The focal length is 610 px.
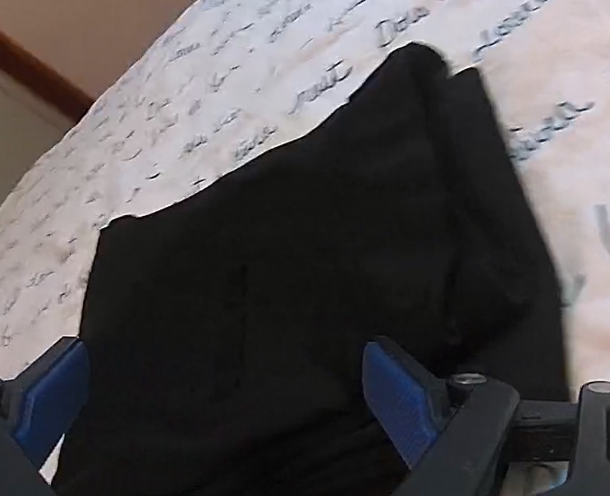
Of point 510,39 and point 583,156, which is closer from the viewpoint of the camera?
point 583,156

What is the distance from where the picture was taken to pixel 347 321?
0.739ft

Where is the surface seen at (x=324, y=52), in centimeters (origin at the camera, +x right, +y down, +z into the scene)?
(1.5, -12.7, 38.9)

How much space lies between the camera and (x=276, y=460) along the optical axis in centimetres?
21.5

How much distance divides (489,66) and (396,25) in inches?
3.79

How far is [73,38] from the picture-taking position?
165.3 centimetres

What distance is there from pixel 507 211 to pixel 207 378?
0.481 ft

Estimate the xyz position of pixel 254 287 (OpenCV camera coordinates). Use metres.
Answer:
(-0.022, 0.018, 0.278)

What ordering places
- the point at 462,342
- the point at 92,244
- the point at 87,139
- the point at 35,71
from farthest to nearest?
the point at 35,71 > the point at 87,139 > the point at 92,244 > the point at 462,342

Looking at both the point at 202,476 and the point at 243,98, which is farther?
the point at 243,98

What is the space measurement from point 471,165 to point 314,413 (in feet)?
0.347

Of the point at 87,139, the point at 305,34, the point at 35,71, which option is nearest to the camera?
the point at 305,34

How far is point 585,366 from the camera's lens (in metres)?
0.162

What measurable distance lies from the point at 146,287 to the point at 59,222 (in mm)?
354

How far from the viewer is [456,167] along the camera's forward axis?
22.6 centimetres

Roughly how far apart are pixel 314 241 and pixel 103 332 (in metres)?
0.166

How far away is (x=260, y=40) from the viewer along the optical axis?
491mm

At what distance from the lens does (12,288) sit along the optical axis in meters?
0.650

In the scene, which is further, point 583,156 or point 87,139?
point 87,139

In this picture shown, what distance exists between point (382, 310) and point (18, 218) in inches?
29.31

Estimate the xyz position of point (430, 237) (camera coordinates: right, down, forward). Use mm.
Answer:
(45, -3, 217)

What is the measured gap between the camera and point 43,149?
1621 mm

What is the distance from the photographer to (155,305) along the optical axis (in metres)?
0.331
